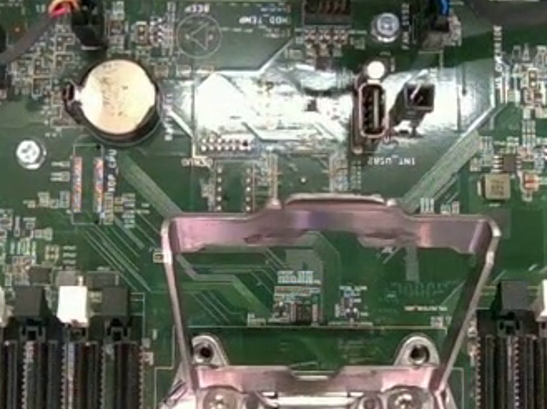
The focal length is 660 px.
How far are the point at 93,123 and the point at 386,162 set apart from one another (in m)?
0.078

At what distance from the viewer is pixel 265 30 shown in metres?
0.185

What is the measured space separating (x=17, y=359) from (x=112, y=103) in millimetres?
70

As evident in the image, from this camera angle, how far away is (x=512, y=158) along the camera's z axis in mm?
179

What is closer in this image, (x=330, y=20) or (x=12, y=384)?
(x=12, y=384)

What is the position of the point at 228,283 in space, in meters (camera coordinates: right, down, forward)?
(-0.012, 0.021, 0.173)

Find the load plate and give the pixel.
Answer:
(325,215)

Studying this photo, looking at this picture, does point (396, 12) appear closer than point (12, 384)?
No

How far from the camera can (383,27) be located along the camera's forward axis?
0.607 feet

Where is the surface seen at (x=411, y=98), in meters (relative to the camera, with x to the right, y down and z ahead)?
(0.035, -0.027, 0.173)

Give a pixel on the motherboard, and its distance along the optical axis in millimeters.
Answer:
(241, 148), 180 millimeters

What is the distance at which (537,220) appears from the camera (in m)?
0.177

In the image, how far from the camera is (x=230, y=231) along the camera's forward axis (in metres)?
0.122

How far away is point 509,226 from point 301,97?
0.066 meters

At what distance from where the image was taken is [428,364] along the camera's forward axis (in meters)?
0.168

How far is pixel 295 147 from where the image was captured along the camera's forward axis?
0.180 m

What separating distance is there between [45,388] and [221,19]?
0.109 meters

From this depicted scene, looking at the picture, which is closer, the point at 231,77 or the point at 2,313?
the point at 2,313

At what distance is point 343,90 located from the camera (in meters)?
0.183
